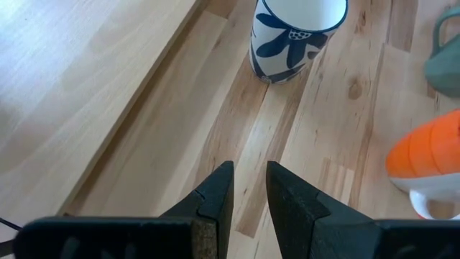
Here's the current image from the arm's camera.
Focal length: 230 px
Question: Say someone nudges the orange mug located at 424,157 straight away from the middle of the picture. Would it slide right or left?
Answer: right

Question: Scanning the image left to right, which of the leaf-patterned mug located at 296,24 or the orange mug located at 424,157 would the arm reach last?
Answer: the orange mug

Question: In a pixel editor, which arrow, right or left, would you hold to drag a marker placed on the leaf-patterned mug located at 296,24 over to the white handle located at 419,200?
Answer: right

